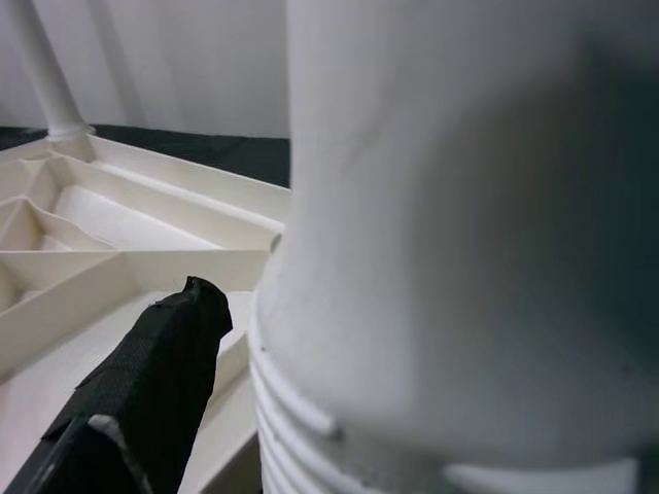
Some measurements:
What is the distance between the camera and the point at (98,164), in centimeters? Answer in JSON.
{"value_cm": 47.0}
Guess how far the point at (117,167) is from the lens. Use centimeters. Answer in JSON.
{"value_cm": 45.0}
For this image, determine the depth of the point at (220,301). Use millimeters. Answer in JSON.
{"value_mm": 100}
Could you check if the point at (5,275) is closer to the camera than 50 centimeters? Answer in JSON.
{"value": true}
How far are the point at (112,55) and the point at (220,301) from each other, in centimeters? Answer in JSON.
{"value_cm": 60.9}
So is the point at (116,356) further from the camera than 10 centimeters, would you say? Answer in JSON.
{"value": false}
